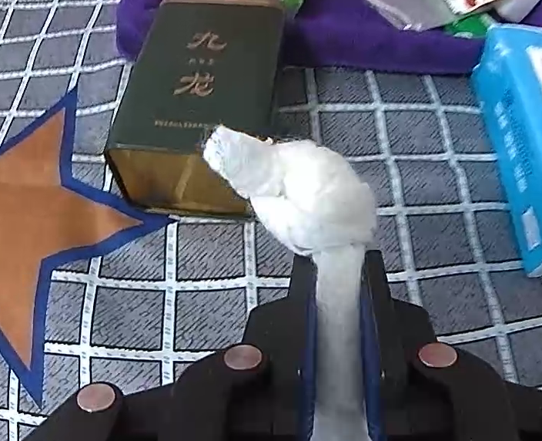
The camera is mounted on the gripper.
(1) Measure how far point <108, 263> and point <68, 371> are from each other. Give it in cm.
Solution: approx. 6.4 cm
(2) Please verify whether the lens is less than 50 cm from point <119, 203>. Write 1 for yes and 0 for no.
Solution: 1
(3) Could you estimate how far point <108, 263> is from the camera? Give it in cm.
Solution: approx. 25.1 cm
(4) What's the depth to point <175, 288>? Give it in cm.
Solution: approx. 24.7 cm
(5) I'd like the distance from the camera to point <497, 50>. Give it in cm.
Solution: approx. 26.2 cm
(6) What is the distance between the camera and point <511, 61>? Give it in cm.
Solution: approx. 25.2 cm
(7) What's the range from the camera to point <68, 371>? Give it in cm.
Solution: approx. 22.0 cm
